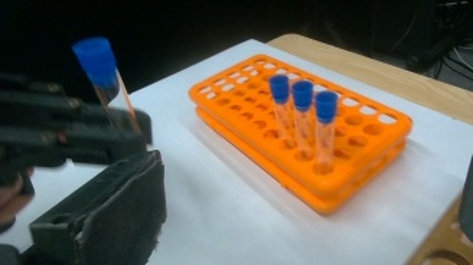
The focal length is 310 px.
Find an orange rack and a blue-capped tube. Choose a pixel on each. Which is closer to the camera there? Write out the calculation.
Orange rack: pixel (231, 97), depth ~ 36.6 cm
Blue-capped tube: pixel (91, 49), depth ~ 14.8 cm
Comparison: 14.8 < 36.6
Closer: blue-capped tube
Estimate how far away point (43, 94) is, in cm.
19.3
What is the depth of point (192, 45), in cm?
114.0
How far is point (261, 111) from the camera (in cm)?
33.6
